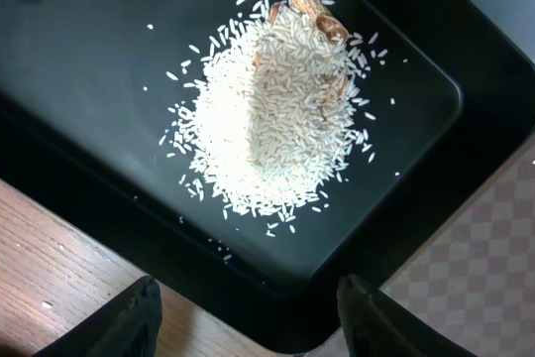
Operator: In the hand cam, gripper up or down to aim squarely at the black tray at (58, 59)?
Robot: Needs to go up.
Operator: For alignment with the black tray at (58, 59), what lateral step should the arm take? Roughly is fine.
Robot: 4 in left, roughly.
Operator: How far forward until the jaws are level with the black tray at (58, 59)? Roughly is fine.
Robot: 5 in in the pointing direction.
